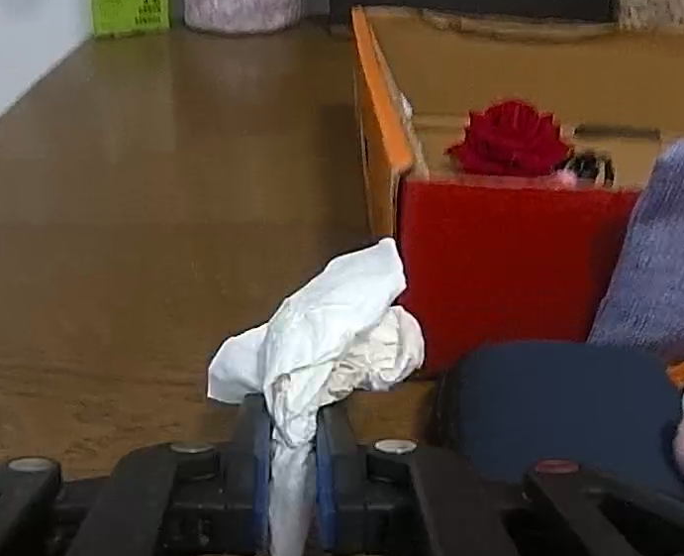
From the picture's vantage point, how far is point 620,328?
8.29 inches

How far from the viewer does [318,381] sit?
0.139 m

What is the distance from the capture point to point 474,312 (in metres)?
0.220

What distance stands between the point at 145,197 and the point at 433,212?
19.4 cm

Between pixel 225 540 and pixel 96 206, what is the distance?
10.83 inches

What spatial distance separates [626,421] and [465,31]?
0.280 meters

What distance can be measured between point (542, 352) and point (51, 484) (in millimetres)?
152

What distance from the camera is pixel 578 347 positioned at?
209 millimetres

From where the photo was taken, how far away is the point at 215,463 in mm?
106

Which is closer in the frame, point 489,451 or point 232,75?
point 489,451

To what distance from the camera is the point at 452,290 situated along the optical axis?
216mm

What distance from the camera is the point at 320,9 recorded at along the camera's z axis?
672 millimetres

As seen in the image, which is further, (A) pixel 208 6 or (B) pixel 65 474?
(A) pixel 208 6

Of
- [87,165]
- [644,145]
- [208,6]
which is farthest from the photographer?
[208,6]

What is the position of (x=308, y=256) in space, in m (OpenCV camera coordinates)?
(-0.014, -0.009, 0.307)

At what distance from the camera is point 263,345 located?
0.148 m

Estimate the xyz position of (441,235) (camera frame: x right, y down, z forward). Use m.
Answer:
(0.028, -0.012, 0.205)

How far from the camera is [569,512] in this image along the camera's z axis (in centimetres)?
8.4

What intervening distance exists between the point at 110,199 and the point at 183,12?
0.395 metres

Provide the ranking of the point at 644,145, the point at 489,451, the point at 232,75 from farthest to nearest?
1. the point at 232,75
2. the point at 644,145
3. the point at 489,451

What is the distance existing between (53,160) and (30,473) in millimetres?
333

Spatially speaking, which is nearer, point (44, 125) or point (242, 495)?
point (242, 495)

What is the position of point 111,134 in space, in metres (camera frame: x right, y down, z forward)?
(-0.138, -0.086, 0.424)
